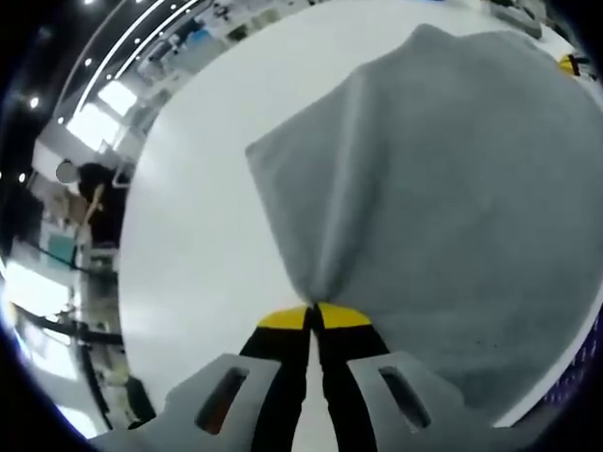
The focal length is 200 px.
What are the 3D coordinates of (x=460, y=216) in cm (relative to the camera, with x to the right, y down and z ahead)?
(10.5, -0.6, 10.6)

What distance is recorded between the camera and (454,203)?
110 millimetres

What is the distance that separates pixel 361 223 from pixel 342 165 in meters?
0.051

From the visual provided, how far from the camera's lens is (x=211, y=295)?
0.177 m

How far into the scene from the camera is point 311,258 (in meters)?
0.148

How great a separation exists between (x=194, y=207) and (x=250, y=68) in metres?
0.363

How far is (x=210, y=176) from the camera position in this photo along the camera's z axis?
0.244 meters

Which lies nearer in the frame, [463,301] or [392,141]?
[463,301]

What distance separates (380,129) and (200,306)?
0.772ft

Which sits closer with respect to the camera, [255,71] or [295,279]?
[295,279]

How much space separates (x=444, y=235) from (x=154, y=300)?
334mm

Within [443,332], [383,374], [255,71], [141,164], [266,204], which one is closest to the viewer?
[383,374]

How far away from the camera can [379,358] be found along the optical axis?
0.060m

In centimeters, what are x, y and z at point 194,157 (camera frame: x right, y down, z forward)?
(-17.8, -11.1, 29.2)

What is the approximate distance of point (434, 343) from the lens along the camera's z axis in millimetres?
89

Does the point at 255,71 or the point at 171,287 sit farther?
the point at 255,71

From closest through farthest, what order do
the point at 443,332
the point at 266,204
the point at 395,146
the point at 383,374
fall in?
the point at 383,374
the point at 443,332
the point at 395,146
the point at 266,204

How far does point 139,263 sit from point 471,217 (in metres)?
0.442

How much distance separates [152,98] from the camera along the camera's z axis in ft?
5.125

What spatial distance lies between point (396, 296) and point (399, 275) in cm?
1.4

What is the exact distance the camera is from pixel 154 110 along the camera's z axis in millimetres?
1689

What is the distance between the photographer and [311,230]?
0.513 feet

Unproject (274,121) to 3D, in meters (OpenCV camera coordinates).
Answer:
(-0.034, -0.127, 0.228)
